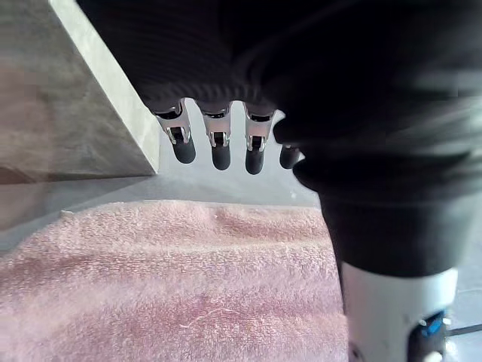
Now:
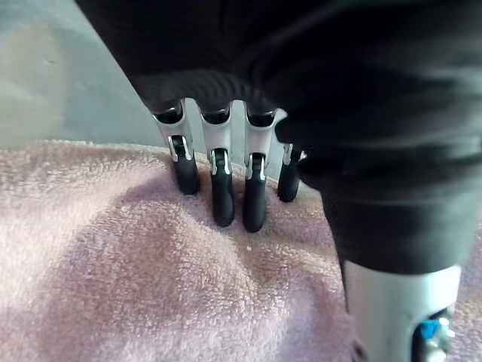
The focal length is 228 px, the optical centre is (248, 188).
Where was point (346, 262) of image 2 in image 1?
on the gripper
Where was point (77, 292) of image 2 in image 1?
out of view
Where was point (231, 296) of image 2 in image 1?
out of view
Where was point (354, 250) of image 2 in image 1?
on the gripper
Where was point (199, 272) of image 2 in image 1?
out of view
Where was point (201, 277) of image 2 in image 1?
out of view
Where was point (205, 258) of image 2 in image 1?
out of view
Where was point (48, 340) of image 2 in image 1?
out of view
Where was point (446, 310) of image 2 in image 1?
on the gripper
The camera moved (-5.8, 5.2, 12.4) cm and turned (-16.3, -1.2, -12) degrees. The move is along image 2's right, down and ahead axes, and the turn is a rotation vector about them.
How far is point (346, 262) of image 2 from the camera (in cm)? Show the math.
In image 1: it moves with the camera, so can't triangulate
Estimated depth ≈ 6.4 cm
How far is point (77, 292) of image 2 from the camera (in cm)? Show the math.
In image 1: out of view, so can't triangulate
Estimated depth ≈ 9.6 cm
